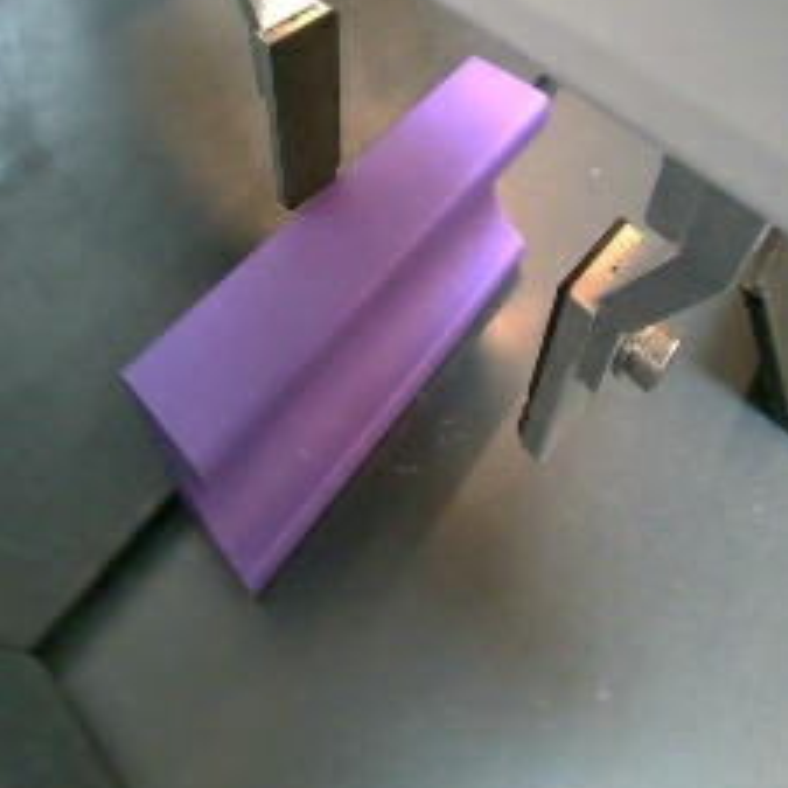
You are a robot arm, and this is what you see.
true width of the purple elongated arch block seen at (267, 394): 7 cm.
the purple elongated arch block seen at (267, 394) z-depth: 14 cm.
